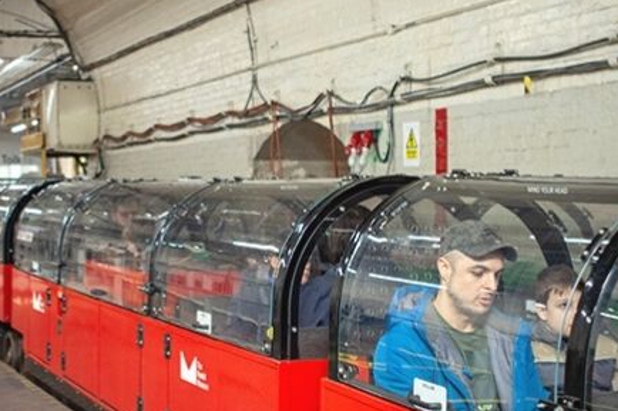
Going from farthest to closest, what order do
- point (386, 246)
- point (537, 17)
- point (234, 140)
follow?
1. point (234, 140)
2. point (537, 17)
3. point (386, 246)

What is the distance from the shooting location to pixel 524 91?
6491 mm

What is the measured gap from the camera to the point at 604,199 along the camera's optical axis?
3301 mm

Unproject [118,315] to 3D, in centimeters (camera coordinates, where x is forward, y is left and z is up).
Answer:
(592, 120, -69)

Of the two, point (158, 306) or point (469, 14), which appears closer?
point (158, 306)

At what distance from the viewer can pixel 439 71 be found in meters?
7.32

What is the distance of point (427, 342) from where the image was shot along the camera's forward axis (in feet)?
11.5

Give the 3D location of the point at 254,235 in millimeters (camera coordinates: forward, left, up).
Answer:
(4873, 284, -153)

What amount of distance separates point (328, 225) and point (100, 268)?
103 inches

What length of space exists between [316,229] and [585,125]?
2.44 metres

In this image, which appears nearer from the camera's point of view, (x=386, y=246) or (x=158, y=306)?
(x=386, y=246)

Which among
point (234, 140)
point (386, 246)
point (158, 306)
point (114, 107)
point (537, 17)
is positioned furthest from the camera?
point (114, 107)

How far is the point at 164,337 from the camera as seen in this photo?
17.2 feet

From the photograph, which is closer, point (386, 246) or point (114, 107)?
point (386, 246)

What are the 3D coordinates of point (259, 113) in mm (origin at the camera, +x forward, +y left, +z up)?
(9835, 514, 962)

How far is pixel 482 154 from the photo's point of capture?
6.86 meters

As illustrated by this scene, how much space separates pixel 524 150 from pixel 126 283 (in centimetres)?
278

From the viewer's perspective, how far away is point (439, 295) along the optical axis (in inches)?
140

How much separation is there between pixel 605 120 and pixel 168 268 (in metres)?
2.77

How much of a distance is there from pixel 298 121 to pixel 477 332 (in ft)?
19.9

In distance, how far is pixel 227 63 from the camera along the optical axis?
1054 centimetres

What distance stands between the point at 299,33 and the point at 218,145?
7.64 feet

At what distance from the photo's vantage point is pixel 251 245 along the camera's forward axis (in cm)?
484
